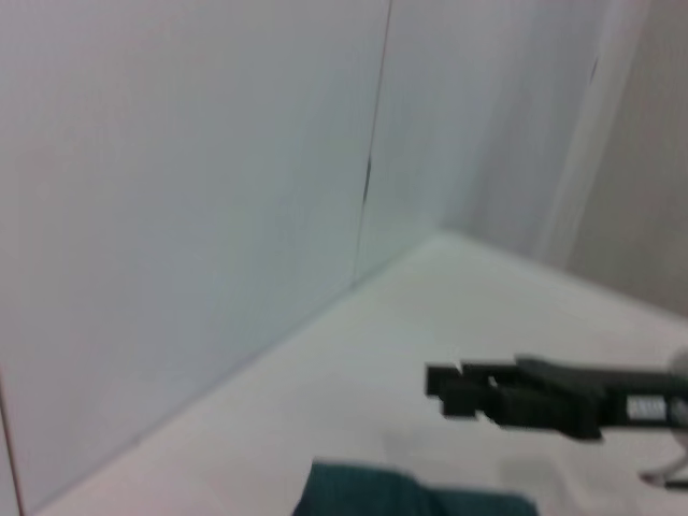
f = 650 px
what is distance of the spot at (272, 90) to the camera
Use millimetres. 450 mm.
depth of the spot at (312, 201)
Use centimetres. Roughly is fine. 55 cm.
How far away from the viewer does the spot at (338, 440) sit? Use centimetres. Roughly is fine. 55 cm.
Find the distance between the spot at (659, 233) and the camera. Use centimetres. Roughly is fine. 129 cm.
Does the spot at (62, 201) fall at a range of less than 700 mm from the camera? Yes.
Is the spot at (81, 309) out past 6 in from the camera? Yes.
